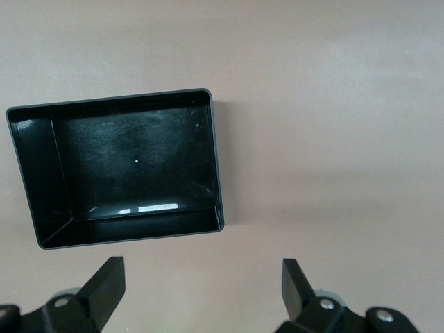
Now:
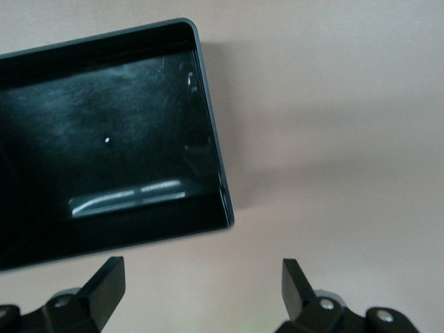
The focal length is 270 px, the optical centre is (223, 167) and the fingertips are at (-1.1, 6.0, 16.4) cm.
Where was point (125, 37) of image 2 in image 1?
[161, 95]
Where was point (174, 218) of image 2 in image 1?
[180, 221]
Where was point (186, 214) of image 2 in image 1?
[189, 219]
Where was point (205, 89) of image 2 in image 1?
[212, 132]
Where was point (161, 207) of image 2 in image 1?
[170, 215]
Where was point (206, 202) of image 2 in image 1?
[204, 214]
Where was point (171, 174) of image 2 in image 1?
[180, 191]
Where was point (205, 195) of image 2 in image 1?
[203, 210]
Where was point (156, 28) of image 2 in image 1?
[183, 92]
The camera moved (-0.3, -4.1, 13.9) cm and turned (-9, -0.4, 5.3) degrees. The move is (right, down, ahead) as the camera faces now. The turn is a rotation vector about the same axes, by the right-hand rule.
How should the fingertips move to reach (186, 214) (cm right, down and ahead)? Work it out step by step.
Match in image 1: (189, 219)
Lens distortion: small
Corrected for the turn = (189, 219) rotated by (9, 0.4, -5.3) degrees = (194, 179)
Disparity in y = 179 - 214 = -35 px
Pixels from centre = 179 - 167 = 12 px
Depth = (focal length * move down - pixels from centre * move ahead) / disparity = (270 * (-4.1) - 12 * 13.9) / (-35) = (-1107 - 166.8) / (-35) = -1273.8 / (-35) = 36.4 cm
Right of the camera = (x - centre x) * depth / focal length = (186 - 223) * 36.4 / 270 = -5.0 cm
Down from the camera = (y - centre y) * depth / focal length = (214 - 167) * 36.4 / 270 = 6.3 cm
From the fingertips = (right, down, depth) - fingertips = (-5.0, 6.3, 36.4) - (-1.1, 6.0, 16.4) = (-3.9, 0.3, 20.0) cm
Between the fingers? no
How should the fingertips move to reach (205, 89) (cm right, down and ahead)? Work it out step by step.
Match in image 1: (212, 132)
Lens distortion: small
Corrected for the turn = (212, 132) rotated by (9, 0.4, -5.3) degrees = (208, 89)
Disparity in x = 208 - 205 = 3 px, too small to triangulate
Depth by eye: about 28.9 cm
Right of the camera = (x - centre x) * depth / focal length = (205 - 223) * 28.9 / 270 = -1.9 cm
Down from the camera = (y - centre y) * depth / focal length = (89 - 167) * 28.9 / 270 = -8.3 cm
From the fingertips = (right, down, depth) - fingertips = (-1.9, -8.3, 28.9) - (-1.1, 6.0, 16.4) = (-0.8, -14.3, 12.5) cm
Between the fingers? no
